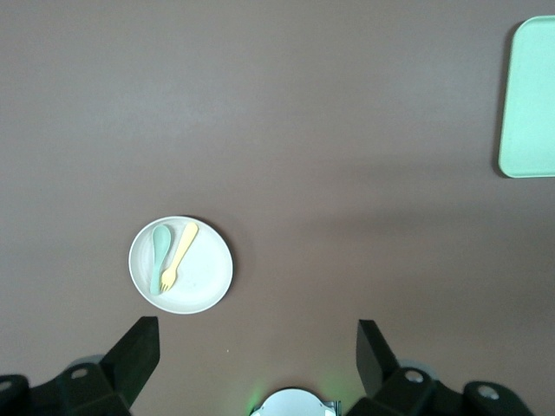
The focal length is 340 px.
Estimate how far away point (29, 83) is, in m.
0.588
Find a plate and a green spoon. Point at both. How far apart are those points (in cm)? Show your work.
Plate: at (205, 270), depth ≈ 66.3 cm
Green spoon: at (160, 236), depth ≈ 63.6 cm
Offset in the image plane ≈ 10.5 cm
Depth offset = 66.3 - 63.6 = 2.7 cm
Distance = √(offset in the image plane² + depth offset²) = √(10.5² + 2.7²) = 10.8 cm
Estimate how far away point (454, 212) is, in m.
0.633
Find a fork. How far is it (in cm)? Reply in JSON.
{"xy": [168, 277], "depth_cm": 65.7}
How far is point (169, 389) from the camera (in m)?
0.729
